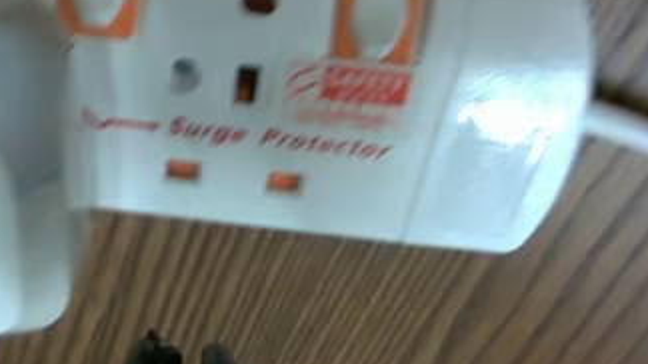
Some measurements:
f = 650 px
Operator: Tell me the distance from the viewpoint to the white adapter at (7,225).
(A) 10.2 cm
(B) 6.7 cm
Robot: A
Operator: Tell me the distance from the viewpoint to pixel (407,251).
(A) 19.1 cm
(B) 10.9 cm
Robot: A
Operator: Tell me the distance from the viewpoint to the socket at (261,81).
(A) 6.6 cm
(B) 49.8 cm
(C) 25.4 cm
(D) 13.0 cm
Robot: D
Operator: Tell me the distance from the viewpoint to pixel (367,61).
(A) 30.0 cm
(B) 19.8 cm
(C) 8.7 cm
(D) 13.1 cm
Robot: D
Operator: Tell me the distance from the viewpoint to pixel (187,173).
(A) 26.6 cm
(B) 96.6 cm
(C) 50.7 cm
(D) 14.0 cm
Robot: D
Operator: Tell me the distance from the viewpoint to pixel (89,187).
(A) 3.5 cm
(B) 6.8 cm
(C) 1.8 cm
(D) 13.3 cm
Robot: D
